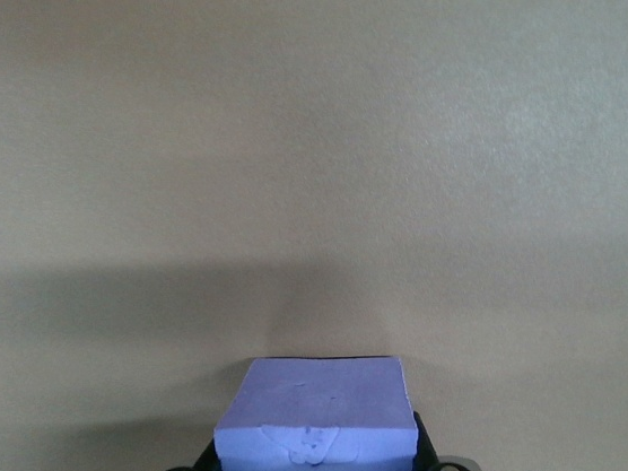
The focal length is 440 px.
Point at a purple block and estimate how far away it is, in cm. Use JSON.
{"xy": [316, 435], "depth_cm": 11.9}
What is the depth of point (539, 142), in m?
0.173
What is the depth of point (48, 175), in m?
0.173
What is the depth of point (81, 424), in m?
0.186
